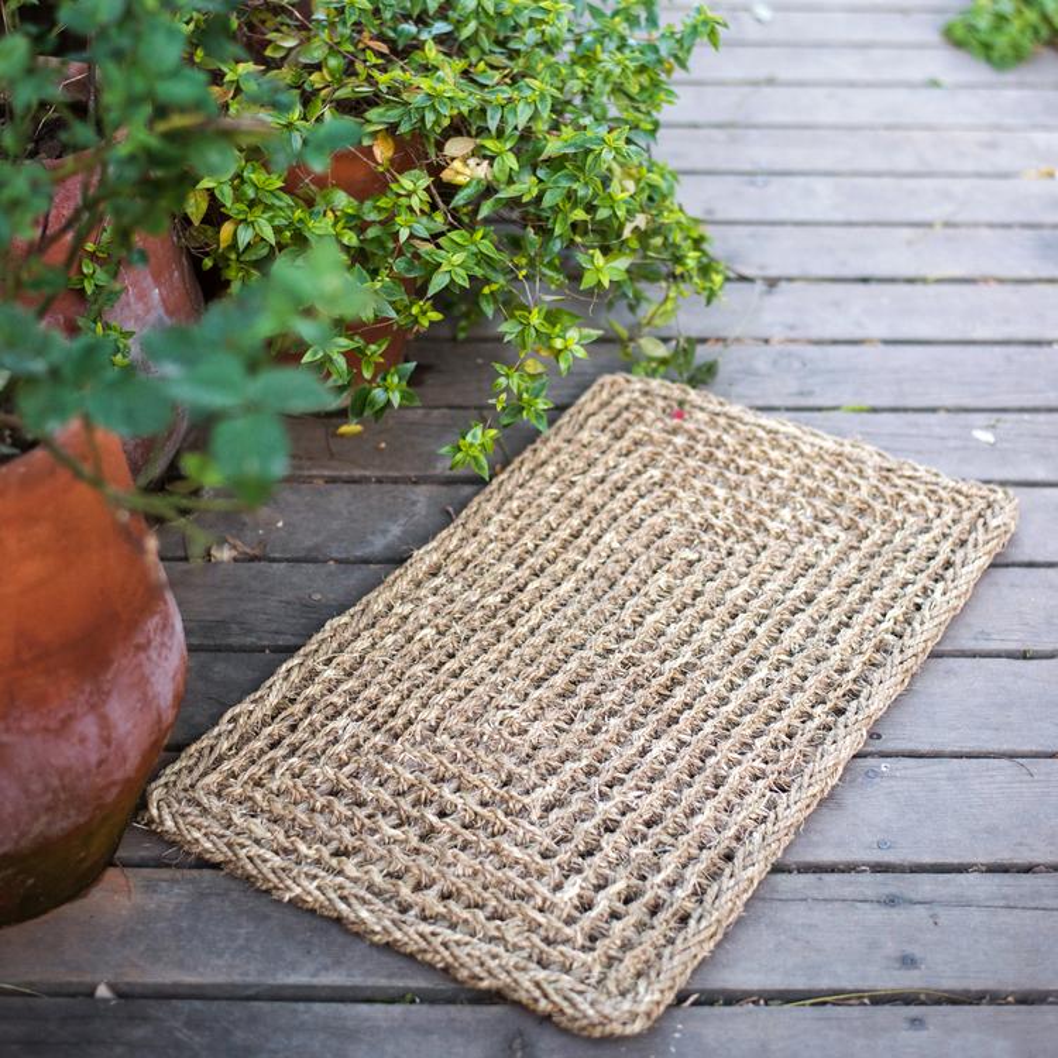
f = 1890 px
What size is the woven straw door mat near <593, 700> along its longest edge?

0.76 m

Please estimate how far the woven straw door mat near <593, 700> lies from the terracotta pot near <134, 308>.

0.56 m

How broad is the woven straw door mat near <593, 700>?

0.45 m

